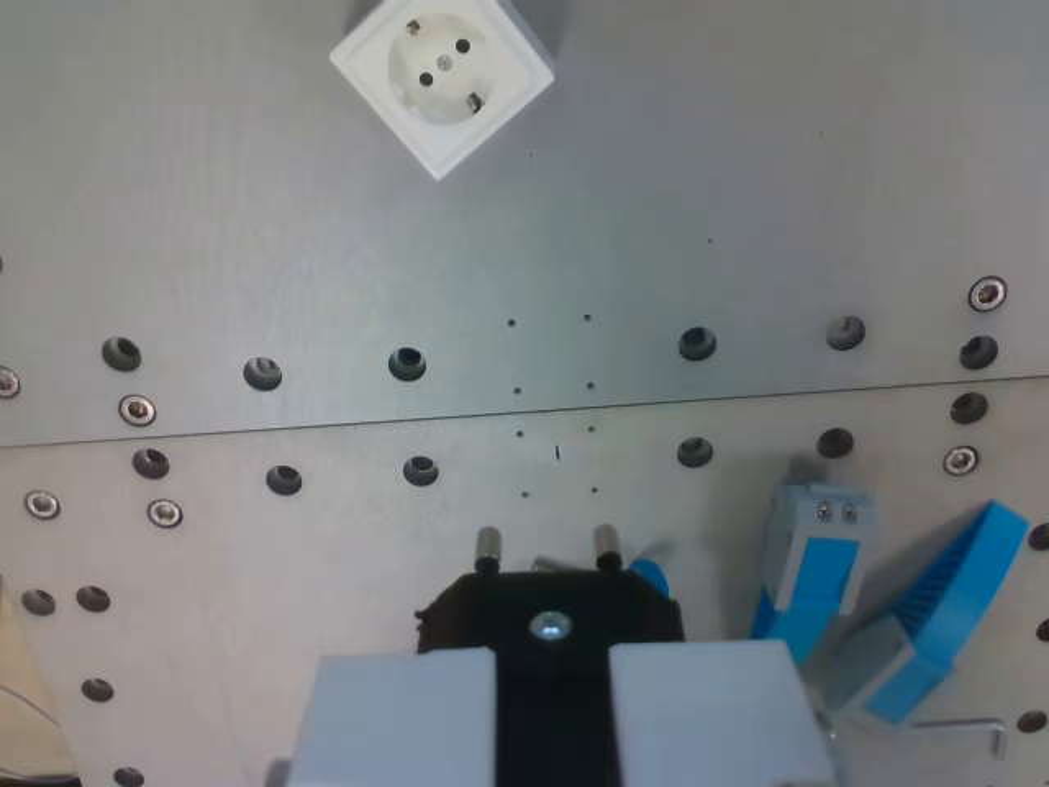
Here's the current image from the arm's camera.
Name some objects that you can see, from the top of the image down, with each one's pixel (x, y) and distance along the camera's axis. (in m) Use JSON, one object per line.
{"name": "white power socket", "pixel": [445, 76], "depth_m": 0.382}
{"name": "grey and blue block", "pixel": [820, 538], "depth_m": 0.479}
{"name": "blue round object", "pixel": [648, 569], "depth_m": 0.526}
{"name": "grey and blue block", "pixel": [880, 674], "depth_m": 0.525}

